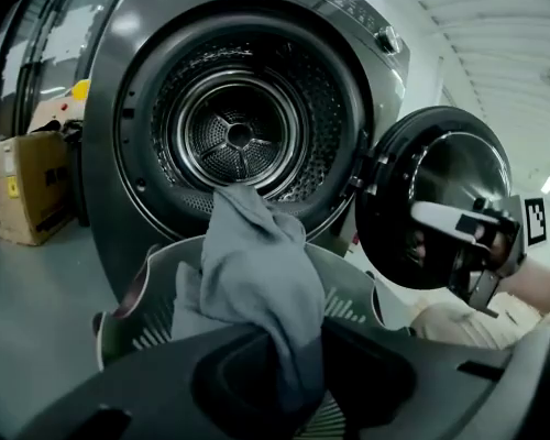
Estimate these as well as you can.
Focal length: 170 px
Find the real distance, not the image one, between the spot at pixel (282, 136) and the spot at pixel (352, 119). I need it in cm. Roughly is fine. It comes to 47 centimeters.
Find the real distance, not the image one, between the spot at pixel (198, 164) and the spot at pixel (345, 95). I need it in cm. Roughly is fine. It comes to 60 centimeters.
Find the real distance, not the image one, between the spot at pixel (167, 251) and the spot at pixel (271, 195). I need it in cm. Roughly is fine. It comes to 61 centimeters.
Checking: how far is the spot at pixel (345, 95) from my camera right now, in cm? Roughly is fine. 27 centimeters, roughly.
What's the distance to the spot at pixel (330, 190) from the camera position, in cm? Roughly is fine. Roughly 36 centimeters.
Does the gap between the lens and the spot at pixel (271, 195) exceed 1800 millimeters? No
